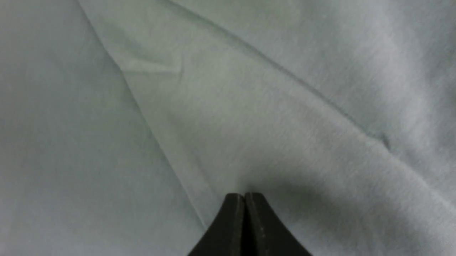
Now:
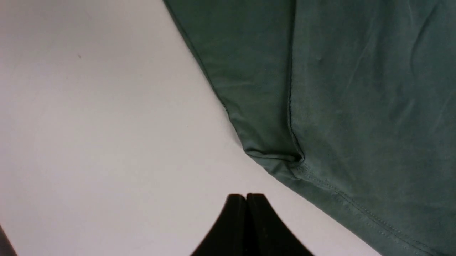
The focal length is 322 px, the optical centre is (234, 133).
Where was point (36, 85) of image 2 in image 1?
out of view
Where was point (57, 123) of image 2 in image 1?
out of view
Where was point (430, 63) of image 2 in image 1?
out of view
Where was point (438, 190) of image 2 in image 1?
out of view
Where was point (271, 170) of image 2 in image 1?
out of view
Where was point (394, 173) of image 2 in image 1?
out of view
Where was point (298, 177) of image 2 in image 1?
out of view
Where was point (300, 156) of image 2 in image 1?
out of view
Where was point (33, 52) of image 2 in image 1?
out of view
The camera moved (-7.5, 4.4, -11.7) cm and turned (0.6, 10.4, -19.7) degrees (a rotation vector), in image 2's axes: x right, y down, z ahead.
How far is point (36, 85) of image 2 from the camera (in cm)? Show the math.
In image 1: out of view, so can't triangulate
Estimated depth ≈ 28.5 cm
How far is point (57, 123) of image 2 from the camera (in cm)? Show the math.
In image 1: out of view, so can't triangulate
Estimated depth ≈ 28.0 cm
